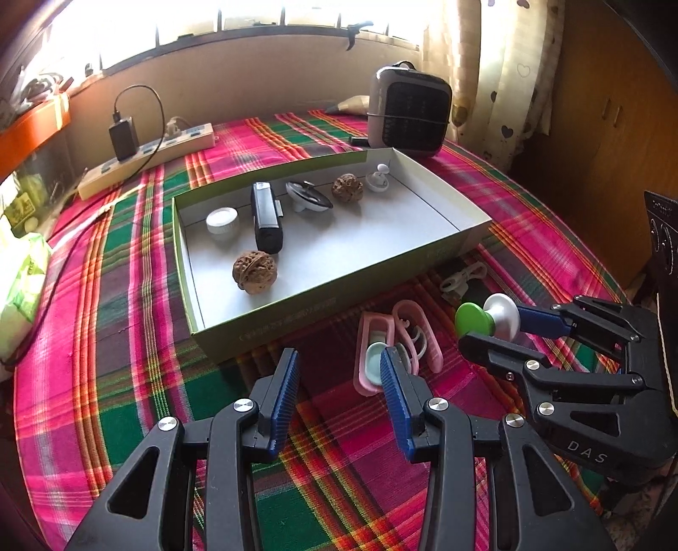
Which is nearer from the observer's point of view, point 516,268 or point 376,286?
point 376,286

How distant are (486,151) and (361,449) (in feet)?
3.373

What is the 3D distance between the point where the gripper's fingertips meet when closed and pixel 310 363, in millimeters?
23

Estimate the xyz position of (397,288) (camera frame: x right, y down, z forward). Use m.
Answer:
(0.042, 0.000, 0.184)

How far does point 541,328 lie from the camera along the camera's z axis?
0.417 feet

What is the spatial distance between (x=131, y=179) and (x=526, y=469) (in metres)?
0.477

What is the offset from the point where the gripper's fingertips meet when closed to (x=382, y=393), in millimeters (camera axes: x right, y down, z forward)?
(25, 25, 6)

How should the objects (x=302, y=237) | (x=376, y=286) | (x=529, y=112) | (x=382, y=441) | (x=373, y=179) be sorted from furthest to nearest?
(x=529, y=112) > (x=373, y=179) > (x=302, y=237) > (x=376, y=286) > (x=382, y=441)

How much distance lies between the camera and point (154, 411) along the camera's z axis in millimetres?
113

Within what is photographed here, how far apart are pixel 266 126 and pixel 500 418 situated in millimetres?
518

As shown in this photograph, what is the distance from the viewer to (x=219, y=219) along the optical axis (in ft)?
0.612

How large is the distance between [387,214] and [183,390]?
0.218m

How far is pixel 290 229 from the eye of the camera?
8.31 inches

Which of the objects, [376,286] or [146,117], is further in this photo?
[146,117]

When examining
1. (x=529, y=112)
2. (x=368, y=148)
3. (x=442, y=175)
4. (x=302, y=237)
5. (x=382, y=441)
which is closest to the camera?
(x=382, y=441)

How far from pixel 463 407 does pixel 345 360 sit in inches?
3.08

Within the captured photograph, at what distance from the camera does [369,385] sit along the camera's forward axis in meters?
0.124

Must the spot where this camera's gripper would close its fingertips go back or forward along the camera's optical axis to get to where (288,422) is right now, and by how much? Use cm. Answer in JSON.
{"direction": "back", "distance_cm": 4.5}

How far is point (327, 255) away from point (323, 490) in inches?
6.18

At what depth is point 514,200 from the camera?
30.9 cm

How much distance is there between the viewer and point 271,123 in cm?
40.9

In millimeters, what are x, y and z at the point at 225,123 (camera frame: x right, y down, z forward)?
(-225, -325, 408)

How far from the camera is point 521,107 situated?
0.555 m

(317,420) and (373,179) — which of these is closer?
(317,420)

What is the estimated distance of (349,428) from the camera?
12.3cm

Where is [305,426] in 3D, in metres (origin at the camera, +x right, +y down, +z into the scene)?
(-0.018, 0.072, 0.122)

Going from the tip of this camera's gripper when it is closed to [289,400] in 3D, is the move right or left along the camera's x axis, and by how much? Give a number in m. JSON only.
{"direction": "left", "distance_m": 0.019}
